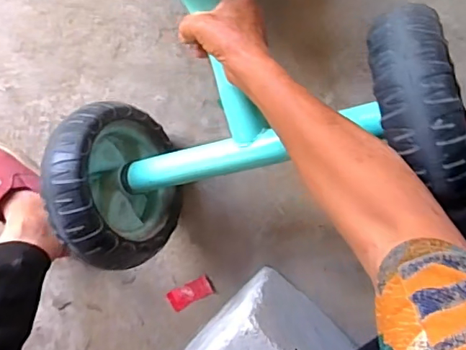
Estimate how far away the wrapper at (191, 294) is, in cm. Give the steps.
Edge pixels: (169, 304), (211, 282)
True size ~ 6.8 cm
Apparent size = sqrt((211 - 169)**2 + (304 - 282)**2) = 47 px
Focal length ~ 480 px
Distance = focal length * true size / apparent size = 480 * 6.8 / 47 = 69.4 cm
